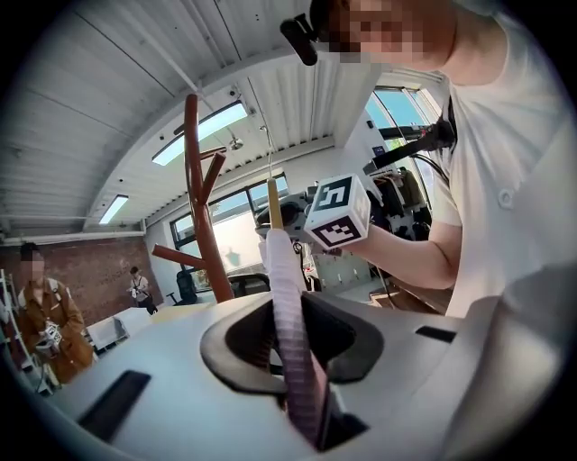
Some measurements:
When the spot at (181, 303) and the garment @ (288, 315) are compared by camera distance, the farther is the spot at (181, 303).
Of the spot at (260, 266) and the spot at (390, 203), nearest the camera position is the spot at (390, 203).
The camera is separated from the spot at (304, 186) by 9 ft.
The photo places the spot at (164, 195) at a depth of 8 ft.
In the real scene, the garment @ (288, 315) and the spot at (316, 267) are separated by 7 ft, point to point.
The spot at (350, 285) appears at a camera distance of 7 ft.
